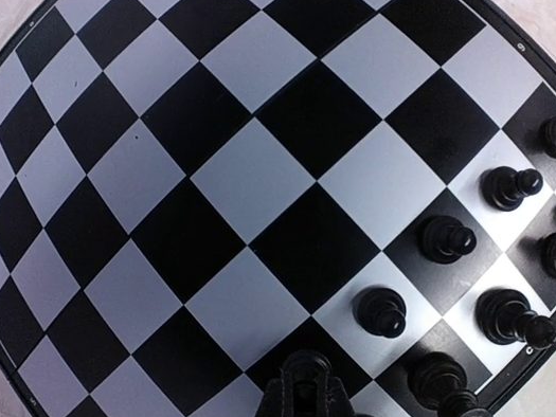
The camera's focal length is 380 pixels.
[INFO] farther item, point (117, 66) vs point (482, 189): point (117, 66)
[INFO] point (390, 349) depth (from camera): 4.6 in
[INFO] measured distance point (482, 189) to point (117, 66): 5.9 in
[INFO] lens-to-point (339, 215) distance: 4.8 in
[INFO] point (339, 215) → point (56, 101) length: 5.2 in
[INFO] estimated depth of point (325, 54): 5.0 in
